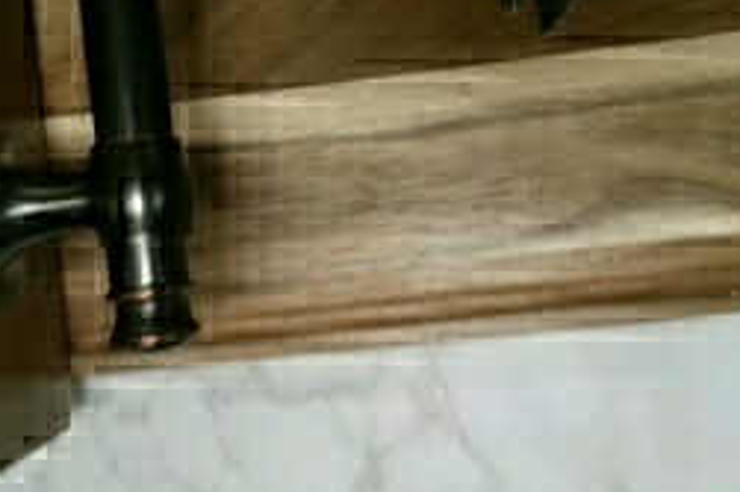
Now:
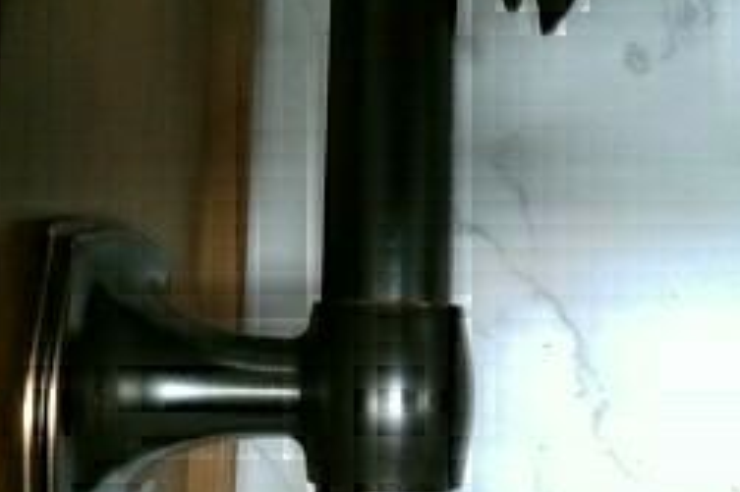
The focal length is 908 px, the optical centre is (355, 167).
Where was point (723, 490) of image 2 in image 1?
out of view
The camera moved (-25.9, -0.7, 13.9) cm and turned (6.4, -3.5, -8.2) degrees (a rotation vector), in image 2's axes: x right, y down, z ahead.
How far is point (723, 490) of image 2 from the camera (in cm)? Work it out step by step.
Match in image 1: out of view, so can't triangulate
Depth ≈ 21.0 cm
